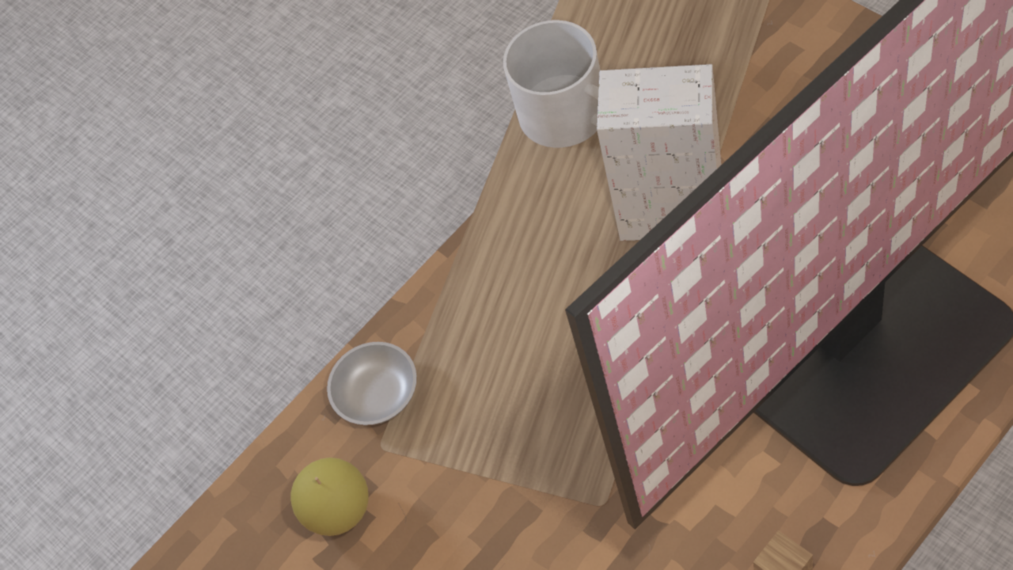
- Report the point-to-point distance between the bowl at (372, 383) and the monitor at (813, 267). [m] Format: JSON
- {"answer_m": 0.46}
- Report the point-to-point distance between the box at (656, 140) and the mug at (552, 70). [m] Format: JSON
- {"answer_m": 0.27}
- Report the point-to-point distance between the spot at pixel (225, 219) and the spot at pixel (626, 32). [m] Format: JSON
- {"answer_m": 0.94}
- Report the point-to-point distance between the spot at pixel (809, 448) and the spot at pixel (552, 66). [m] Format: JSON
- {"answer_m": 0.48}
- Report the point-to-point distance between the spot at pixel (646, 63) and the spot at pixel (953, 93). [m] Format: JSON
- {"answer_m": 0.48}
